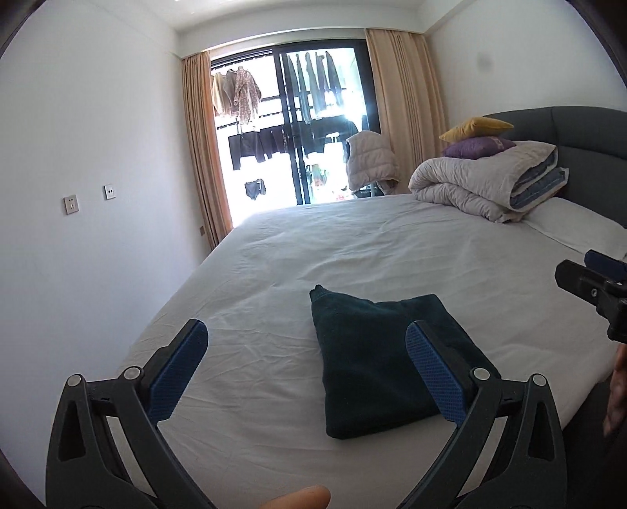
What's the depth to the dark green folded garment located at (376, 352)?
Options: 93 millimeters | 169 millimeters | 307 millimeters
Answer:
307 millimeters
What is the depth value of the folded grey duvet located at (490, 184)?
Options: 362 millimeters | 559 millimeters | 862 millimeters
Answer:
862 millimeters
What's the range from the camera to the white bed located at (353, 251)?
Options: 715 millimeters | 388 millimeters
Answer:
715 millimeters
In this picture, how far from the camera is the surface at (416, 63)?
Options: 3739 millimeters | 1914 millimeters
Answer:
1914 millimeters
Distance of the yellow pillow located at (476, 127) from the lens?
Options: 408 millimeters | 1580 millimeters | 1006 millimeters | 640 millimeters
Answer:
1006 millimeters
